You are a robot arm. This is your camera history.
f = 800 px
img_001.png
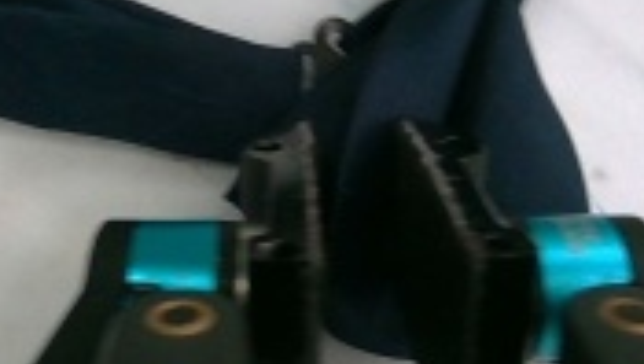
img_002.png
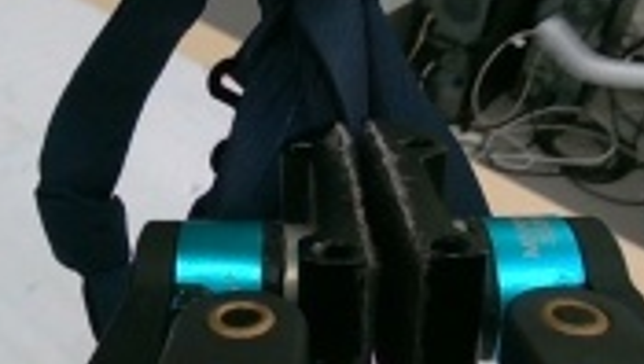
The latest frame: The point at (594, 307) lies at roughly 72 mm from the camera.
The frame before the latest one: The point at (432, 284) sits 80 mm from the camera.
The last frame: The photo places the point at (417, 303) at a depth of 79 mm.
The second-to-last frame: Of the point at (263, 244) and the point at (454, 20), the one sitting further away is the point at (454, 20).
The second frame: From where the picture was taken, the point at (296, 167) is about 105 mm away.
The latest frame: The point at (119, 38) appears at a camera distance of 150 mm.
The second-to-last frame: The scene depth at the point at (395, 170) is 93 mm.
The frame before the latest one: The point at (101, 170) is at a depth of 111 mm.
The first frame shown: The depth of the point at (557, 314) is 71 mm.
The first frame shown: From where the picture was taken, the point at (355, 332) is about 97 mm away.
